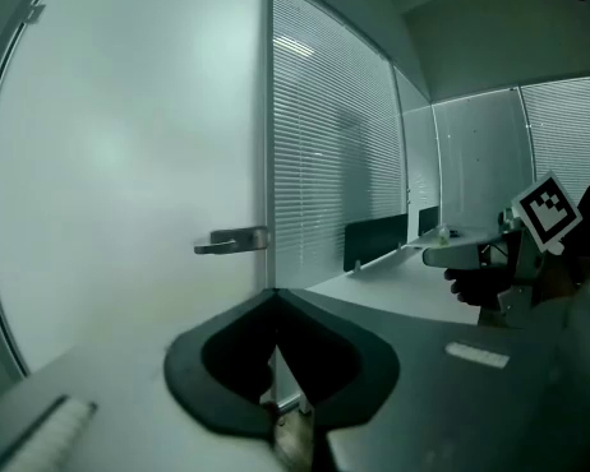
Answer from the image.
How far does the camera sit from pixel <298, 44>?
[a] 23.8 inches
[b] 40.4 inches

a

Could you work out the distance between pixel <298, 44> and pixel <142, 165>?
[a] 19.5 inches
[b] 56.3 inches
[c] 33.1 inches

c

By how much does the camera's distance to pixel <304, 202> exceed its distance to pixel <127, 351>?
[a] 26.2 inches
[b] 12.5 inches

b

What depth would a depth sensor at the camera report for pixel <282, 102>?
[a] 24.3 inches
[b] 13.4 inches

a

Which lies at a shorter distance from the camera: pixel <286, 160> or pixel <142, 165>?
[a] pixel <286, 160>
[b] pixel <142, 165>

b

